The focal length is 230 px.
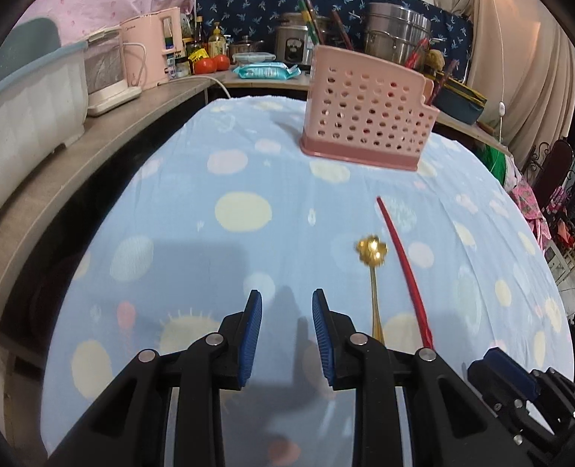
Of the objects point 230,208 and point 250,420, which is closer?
point 250,420

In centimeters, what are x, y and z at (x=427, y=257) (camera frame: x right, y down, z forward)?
(13.6, 2.3, 19.3)

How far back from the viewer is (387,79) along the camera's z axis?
207 millimetres

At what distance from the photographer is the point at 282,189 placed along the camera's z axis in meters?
0.236

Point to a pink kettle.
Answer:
[151,49]

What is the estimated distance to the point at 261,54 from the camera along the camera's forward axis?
26.00 inches

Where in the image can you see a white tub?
[31,105]

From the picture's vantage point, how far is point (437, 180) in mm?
294

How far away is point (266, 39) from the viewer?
2.793 feet

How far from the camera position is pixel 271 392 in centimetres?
11.5

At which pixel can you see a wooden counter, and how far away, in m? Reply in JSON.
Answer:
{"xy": [110, 135], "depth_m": 0.243}

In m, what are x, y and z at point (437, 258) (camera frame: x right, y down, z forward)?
(0.148, 0.025, 0.192)

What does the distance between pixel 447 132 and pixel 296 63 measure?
62.1cm

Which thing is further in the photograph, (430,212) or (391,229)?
(430,212)

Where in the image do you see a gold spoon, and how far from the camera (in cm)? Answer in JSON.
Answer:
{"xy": [373, 263], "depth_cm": 18.3}

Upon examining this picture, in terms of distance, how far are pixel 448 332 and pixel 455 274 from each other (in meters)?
0.066

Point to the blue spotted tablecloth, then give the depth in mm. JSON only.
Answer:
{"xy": [248, 217], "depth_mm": 206}

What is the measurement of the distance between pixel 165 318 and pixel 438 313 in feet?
0.701

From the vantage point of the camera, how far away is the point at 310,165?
26.9 cm

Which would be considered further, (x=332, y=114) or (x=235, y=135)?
(x=235, y=135)

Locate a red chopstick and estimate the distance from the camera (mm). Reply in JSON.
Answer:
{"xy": [406, 267], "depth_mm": 182}

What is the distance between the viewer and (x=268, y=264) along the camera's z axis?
0.580 feet

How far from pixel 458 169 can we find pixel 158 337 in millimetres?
506
